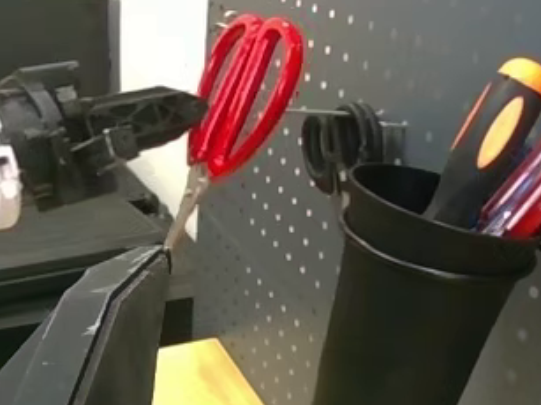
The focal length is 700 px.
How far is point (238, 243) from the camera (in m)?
0.640
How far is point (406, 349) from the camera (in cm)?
27.1
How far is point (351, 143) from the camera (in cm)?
40.3
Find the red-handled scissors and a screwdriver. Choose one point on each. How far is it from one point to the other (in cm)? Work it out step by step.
Red-handled scissors: at (247, 43), depth ≈ 32.8 cm
Screwdriver: at (503, 117), depth ≈ 26.9 cm
Difference across the image ≈ 11.4 cm
Depth difference = 32.8 - 26.9 = 5.9 cm
Straight-line distance = √(difference across the image² + depth difference²) = √(11.4² + 5.9²) = 12.8 cm
